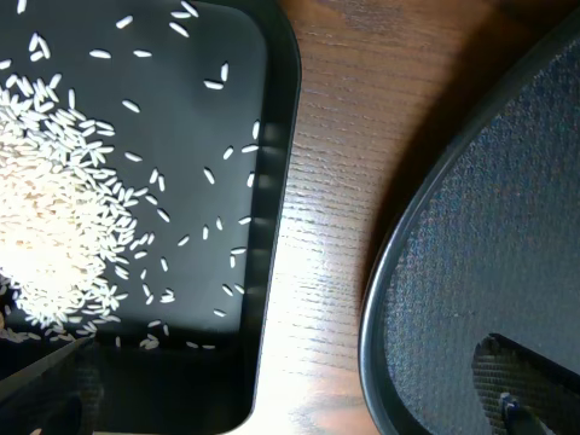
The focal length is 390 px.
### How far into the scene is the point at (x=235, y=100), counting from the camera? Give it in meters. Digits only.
0.146

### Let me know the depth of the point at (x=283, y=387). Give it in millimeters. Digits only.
229

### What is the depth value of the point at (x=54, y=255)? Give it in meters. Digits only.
0.172

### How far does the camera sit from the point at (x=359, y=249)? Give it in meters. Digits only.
0.184

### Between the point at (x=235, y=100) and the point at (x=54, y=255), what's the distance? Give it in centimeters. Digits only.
10.6

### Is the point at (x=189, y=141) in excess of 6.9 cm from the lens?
yes

